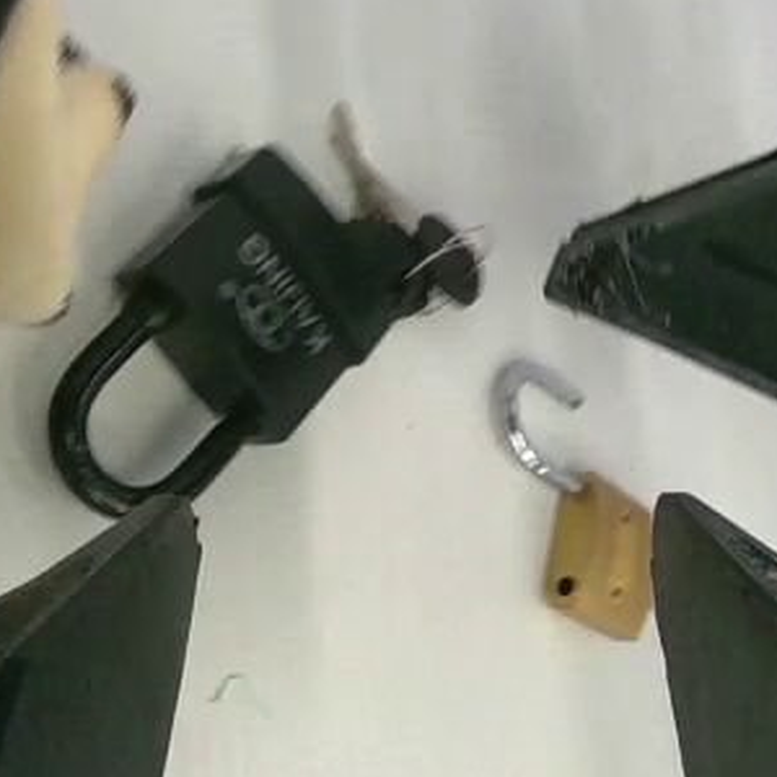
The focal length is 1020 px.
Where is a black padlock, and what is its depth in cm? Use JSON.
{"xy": [262, 296], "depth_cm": 22.9}
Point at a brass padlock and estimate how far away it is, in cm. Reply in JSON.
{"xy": [596, 581], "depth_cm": 32.7}
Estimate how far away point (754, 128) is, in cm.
49.9
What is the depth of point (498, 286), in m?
0.33
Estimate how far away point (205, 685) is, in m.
0.23
